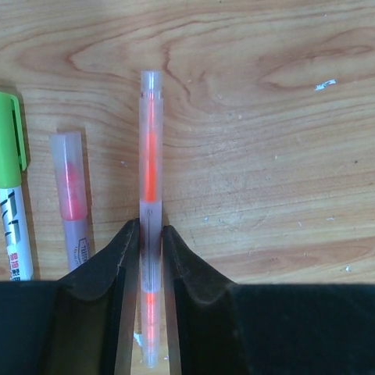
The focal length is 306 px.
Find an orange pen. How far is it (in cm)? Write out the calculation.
Pixel: (151, 140)
Opposite edges: (139, 219), (161, 219)
Apparent size = 161 − 139 = 22 px
Actual size ≈ 1.0 cm
Depth = focal length × actual size ÷ apparent size = 306 × 1.0 ÷ 22 = 13.9 cm
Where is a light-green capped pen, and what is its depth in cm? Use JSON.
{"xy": [5, 188], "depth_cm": 13.2}
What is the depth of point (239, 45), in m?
0.127
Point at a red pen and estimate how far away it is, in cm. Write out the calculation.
Pixel: (71, 199)
Opposite edges: (59, 202), (86, 200)
Apparent size = √((86 − 59)² + (202 − 200)²) = 27 px
Actual size ≈ 1.2 cm
Depth = focal length × actual size ÷ apparent size = 306 × 1.2 ÷ 27 = 13.6 cm
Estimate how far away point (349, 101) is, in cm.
13.6
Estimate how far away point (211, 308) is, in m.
0.035
